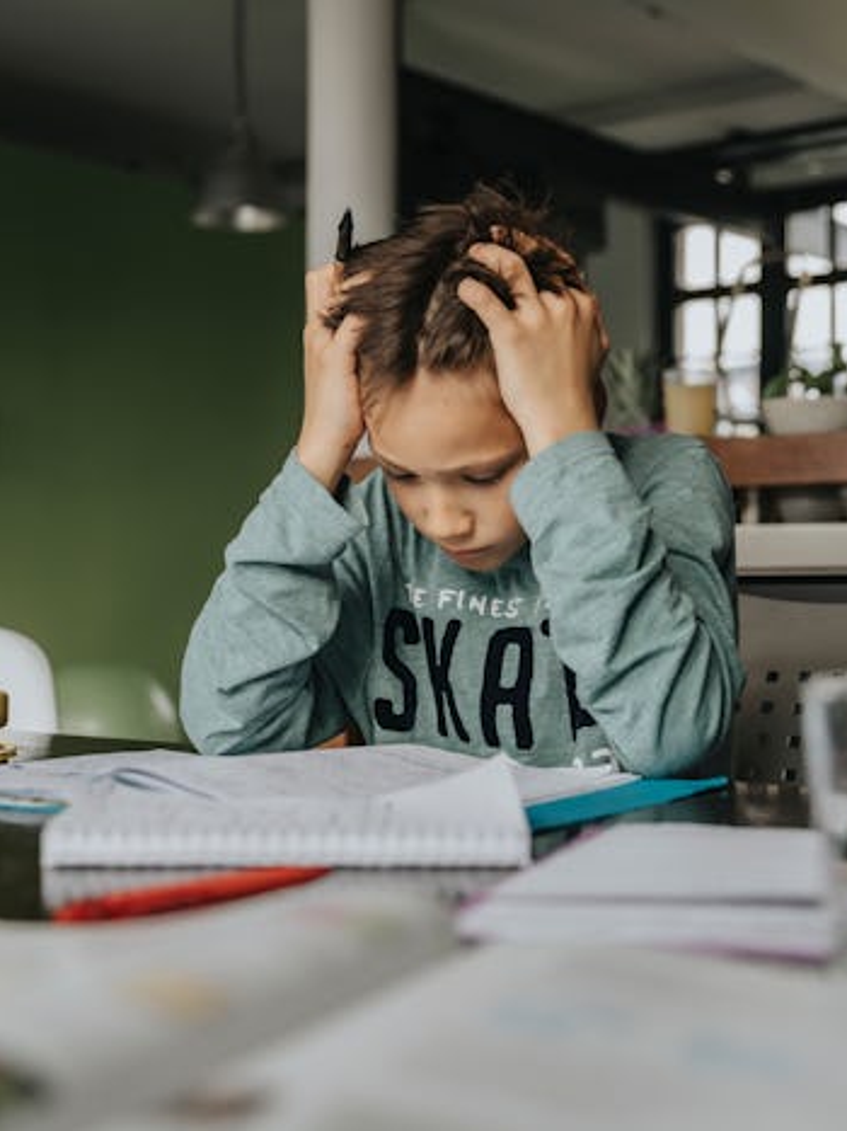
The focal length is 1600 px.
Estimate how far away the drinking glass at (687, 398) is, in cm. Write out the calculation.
Edge pixels: (696, 369), (696, 436)
Real span across the view ≈ 13.9 cm
Span in the image = 436 − 369 = 67 px
Distance = focal length × real span ÷ span in the image = 1600 × 13.9 ÷ 67 = 331.9 cm
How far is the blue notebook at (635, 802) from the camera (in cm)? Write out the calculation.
Edge pixels: (529, 824), (725, 777)
Real span across the view ≈ 11.1 cm
Span in the image = √((725 − 529)² + (824 − 777)²) = 202 px
Distance = focal length × real span ÷ span in the image = 1600 × 11.1 ÷ 202 = 87.9 cm
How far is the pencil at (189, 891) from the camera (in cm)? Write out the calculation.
Edge pixels: (49, 916), (329, 870)
Real span across the view ≈ 10.4 cm
Span in the image = √((329 − 49)² + (916 − 870)²) = 284 px
Distance = focal length × real span ÷ span in the image = 1600 × 10.4 ÷ 284 = 58.6 cm
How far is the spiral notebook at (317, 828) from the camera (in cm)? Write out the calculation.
Edge pixels: (46, 821), (529, 821)
Real span across the view ≈ 20.5 cm
Span in the image = 529 − 46 = 483 px
Distance = focal length × real span ÷ span in the image = 1600 × 20.5 ÷ 483 = 67.9 cm
